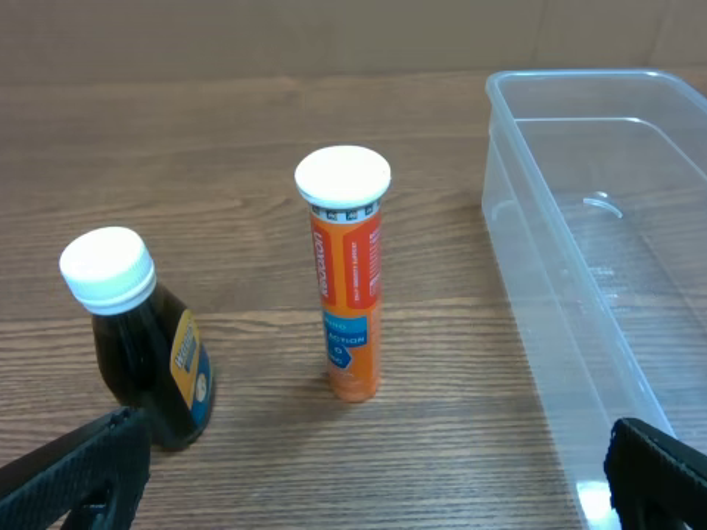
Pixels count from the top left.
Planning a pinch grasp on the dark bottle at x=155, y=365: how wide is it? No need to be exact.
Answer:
4 cm wide.
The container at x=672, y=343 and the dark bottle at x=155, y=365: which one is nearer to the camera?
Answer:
Going with the dark bottle.
